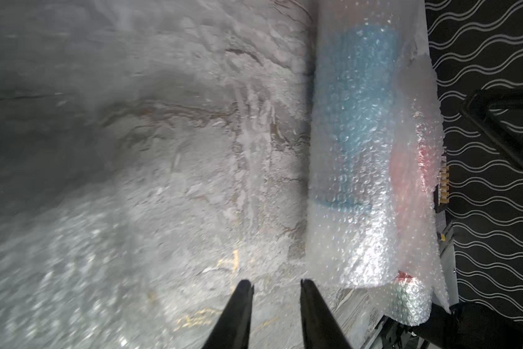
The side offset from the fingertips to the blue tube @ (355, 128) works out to seventy-six millimetres right.
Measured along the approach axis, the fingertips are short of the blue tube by one hundred forty-four millimetres.
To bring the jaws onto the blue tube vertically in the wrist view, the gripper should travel thirty-six millimetres up.
